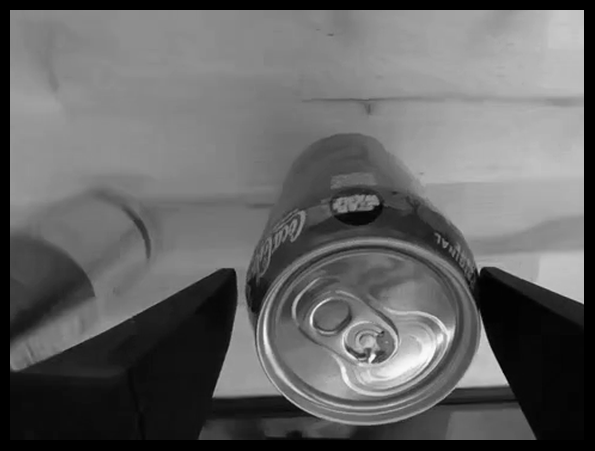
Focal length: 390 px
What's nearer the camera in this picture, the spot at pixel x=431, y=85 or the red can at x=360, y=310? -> Going with the red can at x=360, y=310.
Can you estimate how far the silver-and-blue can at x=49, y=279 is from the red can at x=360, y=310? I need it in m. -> Around 0.115 metres, point to point.
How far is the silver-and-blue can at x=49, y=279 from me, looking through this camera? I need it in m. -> Somewhere near 0.146 metres.
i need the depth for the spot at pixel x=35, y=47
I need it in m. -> The spot at pixel x=35, y=47 sits about 0.195 metres away.
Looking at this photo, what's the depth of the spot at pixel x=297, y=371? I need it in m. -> I'd estimate 0.101 metres.
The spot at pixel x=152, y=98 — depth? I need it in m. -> Its depth is about 0.199 metres.
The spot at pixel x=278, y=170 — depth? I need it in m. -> 0.207 metres from the camera.
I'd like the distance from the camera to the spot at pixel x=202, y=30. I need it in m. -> I'd estimate 0.184 metres.
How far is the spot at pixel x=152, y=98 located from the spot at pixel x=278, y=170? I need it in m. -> Around 0.072 metres, point to point.
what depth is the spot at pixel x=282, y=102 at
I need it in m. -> Maybe 0.193 metres.
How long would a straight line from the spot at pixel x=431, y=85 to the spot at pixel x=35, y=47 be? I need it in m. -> That's roughly 0.191 metres.
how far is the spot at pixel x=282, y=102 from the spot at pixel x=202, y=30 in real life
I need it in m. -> My estimate is 0.049 metres.
